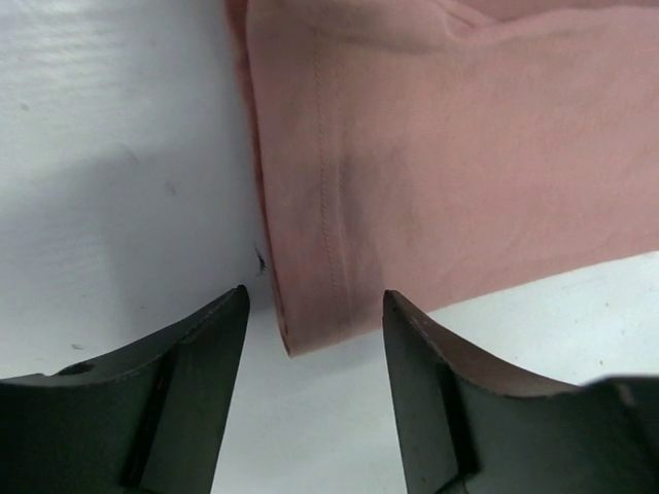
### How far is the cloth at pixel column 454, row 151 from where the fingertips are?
approx. 7.8 centimeters

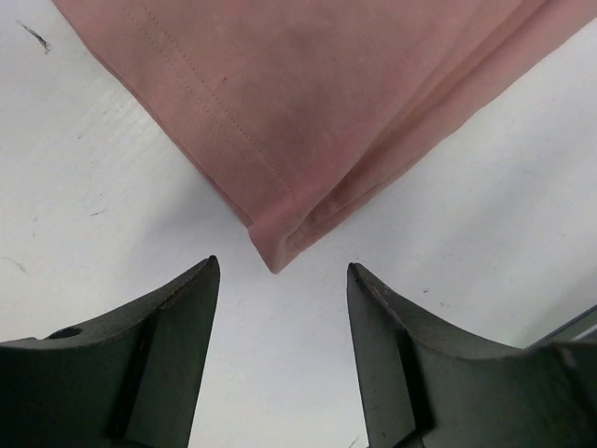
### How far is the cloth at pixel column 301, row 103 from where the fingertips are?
approx. 7.5 centimeters

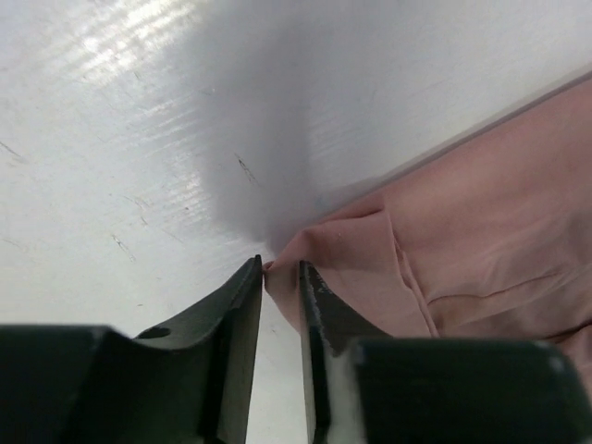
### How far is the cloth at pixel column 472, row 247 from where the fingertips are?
approx. 8.6 centimeters

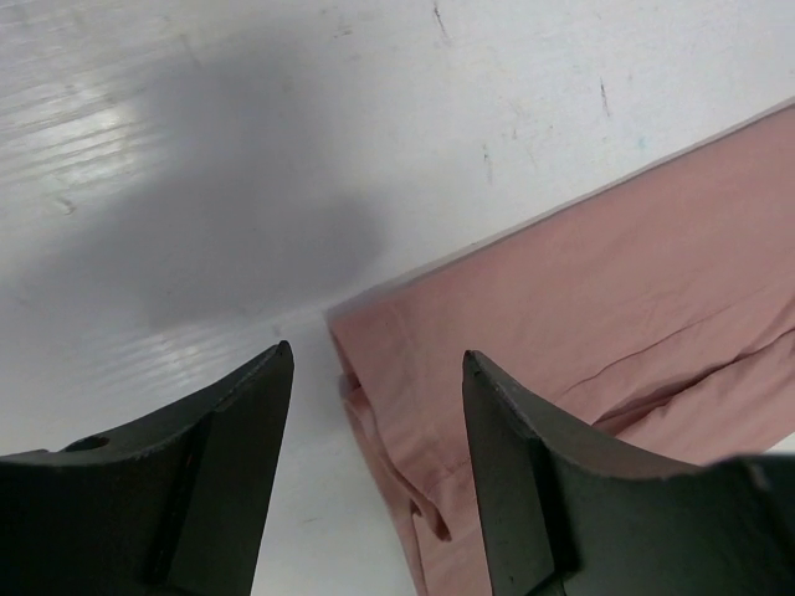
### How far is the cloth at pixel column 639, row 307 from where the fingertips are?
approx. 17.6 centimeters

